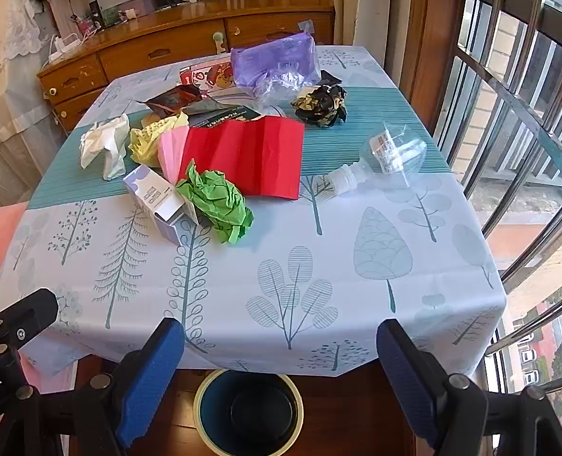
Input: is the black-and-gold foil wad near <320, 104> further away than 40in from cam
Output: No.
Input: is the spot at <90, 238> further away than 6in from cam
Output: Yes.
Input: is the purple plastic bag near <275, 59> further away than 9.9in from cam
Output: Yes.
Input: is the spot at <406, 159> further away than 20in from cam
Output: No.
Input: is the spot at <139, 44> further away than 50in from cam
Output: No.
